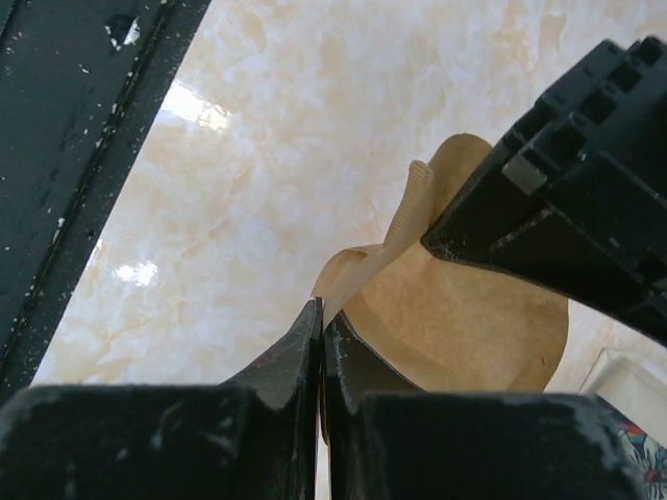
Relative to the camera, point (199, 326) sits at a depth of 30.1 cm.
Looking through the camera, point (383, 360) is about 9.1 cm away.
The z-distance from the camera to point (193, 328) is 30.0 cm.
